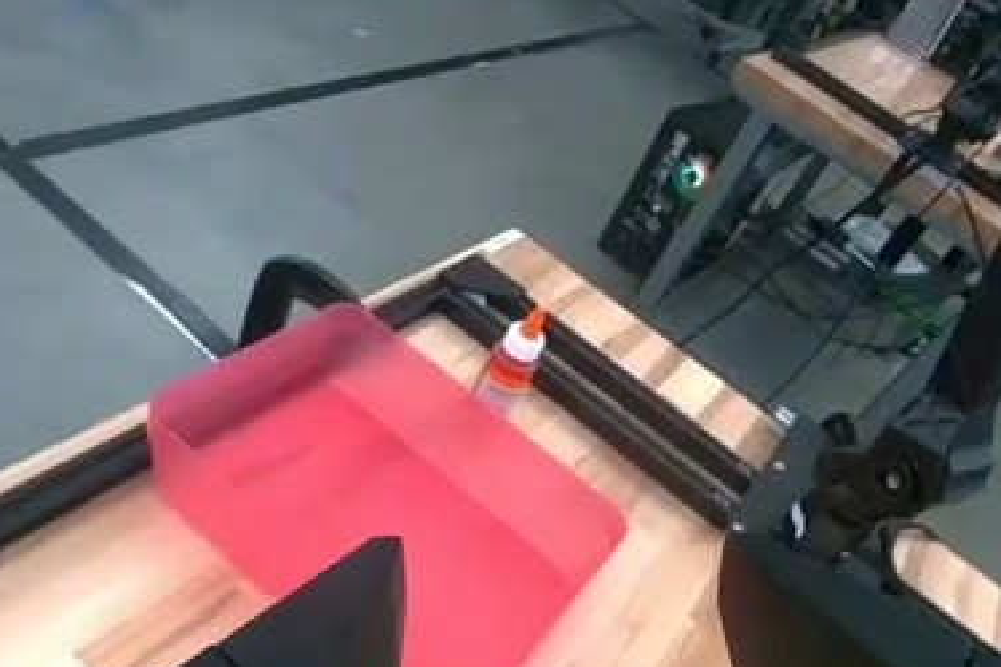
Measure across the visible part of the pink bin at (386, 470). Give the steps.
True size ≈ 26.7 cm
Edge pixels: (223, 359), (541, 637)
Apparent size = sqrt((541 - 223)^2 + (637 - 359)^2) = 422 px
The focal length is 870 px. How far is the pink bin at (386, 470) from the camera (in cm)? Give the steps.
Distance from the camera = focal length * true size / apparent size = 870 * 26.7 / 422 = 55.0 cm
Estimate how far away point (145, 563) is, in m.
0.488
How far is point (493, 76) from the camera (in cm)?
360.1
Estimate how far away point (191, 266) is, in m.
2.061
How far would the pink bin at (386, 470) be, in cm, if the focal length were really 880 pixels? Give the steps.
Distance from the camera = focal length * true size / apparent size = 880 * 26.7 / 422 = 55.7 cm
